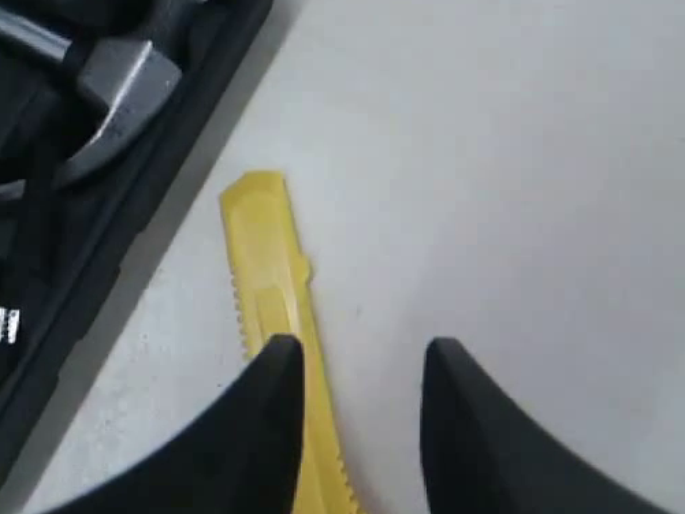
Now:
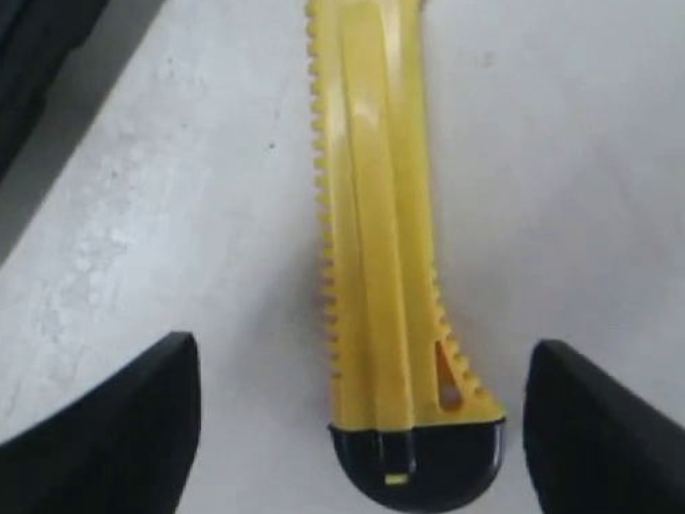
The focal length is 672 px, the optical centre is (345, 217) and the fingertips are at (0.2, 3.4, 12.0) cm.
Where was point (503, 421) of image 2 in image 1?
out of view
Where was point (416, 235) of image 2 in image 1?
[324, 438]
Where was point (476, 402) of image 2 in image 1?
out of view
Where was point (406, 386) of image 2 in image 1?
out of view
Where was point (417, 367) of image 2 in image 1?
out of view
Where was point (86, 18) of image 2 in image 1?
[88, 319]
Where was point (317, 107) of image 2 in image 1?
[247, 356]
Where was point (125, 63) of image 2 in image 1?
[113, 343]
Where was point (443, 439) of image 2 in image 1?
out of view
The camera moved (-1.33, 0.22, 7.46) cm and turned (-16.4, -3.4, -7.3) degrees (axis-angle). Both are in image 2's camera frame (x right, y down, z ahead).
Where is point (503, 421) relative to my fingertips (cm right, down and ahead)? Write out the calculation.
Match in image 1: out of view, so can't triangulate
Depth by eye ≈ 14.5 cm
Right of the camera = (x − centre x) × depth ÷ focal length = (503 − 345) × 14.5 ÷ 672 = 3.4 cm
Down from the camera = (y − centre y) × depth ÷ focal length = (421 − 217) × 14.5 ÷ 672 = 4.4 cm
From the fingertips = (right, down, depth) − fingertips = (3.4, 4.4, 14.5) − (0.2, 3.4, 12.0) = (3.2, 1.0, 2.5) cm
Between the fingers? no
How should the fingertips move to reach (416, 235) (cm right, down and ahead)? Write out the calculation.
Match in image 1: (324, 438)
Lens distortion: small
Without the rotation = (324, 438) rotated by (16.4, 3.4, 7.3) degrees = (350, 237)
Disparity in x = 350 − 416 = -66 px
Pixels from centre = 350 − 345 = 5 px
Depth = (focal length × move right − pixels from centre × move ahead) ÷ disparity = (672 × (-1.33) − 5 × 7.46) ÷ (-66) = (-893.76 − 37.3) ÷ (-66) = -931.06 ÷ (-66) = 14.1 cm
Right of the camera = (x − centre x) × depth ÷ focal length = (416 − 345) × 14.1 ÷ 672 = 1.5 cm
Down from the camera = (y − centre y) × depth ÷ focal length = (235 − 217) × 14.1 ÷ 672 = 0.4 cm
From the fingertips = (right, down, depth) − fingertips = (1.5, 0.4, 14.1) − (0.2, 3.4, 12.0) = (1.3, -3.0, 2.1) cm
Between the fingers? no
